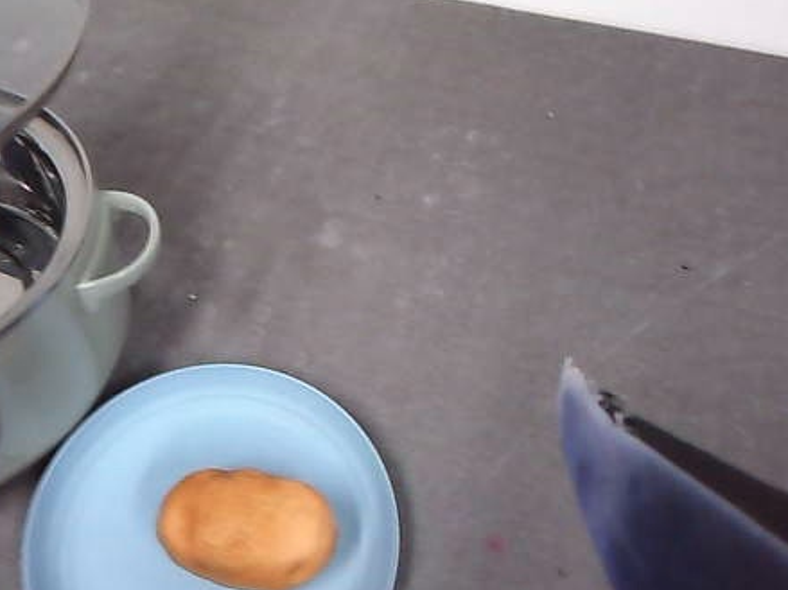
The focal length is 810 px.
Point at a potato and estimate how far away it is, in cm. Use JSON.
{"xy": [253, 529], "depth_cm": 40.5}
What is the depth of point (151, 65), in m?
0.735
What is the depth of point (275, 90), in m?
0.711
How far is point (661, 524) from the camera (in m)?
0.104
